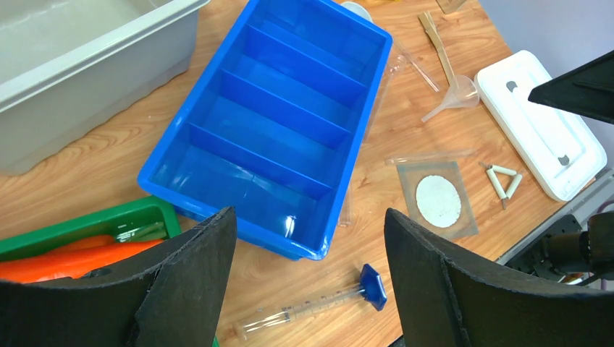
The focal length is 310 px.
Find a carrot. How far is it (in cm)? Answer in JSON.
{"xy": [101, 240], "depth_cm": 30.4}
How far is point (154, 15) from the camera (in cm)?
27.9
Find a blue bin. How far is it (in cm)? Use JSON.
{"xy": [244, 160], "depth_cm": 38.6}
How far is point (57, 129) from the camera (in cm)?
30.5
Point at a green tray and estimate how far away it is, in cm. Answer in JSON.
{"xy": [148, 211], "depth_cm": 31.3}
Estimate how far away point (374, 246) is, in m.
0.437
